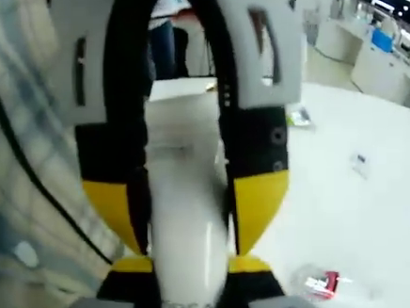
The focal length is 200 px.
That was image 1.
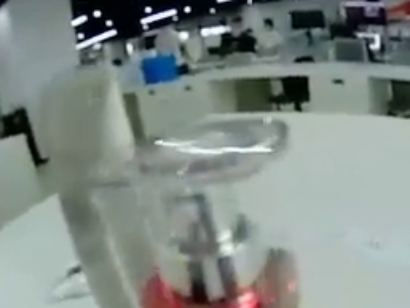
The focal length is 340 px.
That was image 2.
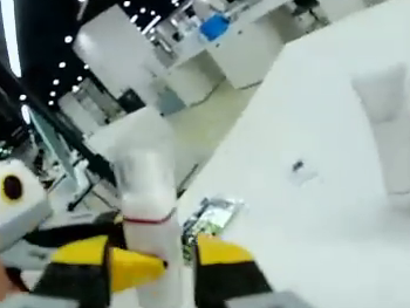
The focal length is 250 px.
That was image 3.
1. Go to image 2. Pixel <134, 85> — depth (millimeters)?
3214 millimetres from the camera.
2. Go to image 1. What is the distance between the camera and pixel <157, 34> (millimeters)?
Close to 894 millimetres.
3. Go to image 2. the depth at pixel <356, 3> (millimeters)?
4043 millimetres from the camera.
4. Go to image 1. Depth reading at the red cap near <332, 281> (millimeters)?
Roughly 162 millimetres.
